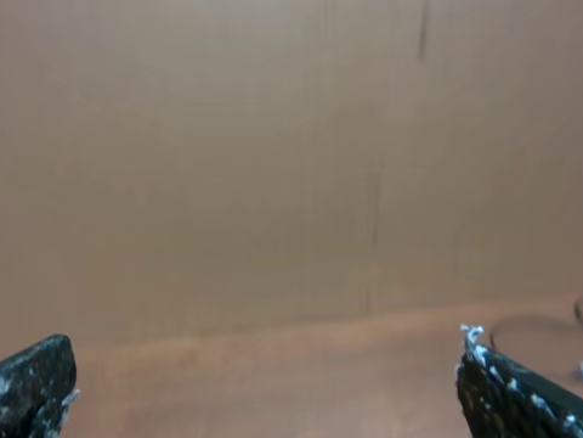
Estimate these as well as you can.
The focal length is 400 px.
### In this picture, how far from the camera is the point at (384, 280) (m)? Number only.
0.84

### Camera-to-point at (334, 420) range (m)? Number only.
0.61

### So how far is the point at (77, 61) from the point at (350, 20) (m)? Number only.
0.42

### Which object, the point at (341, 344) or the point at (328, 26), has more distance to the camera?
point at (341, 344)

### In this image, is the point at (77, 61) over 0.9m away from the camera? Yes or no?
no

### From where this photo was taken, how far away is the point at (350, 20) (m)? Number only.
0.62

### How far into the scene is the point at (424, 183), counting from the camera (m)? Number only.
0.76

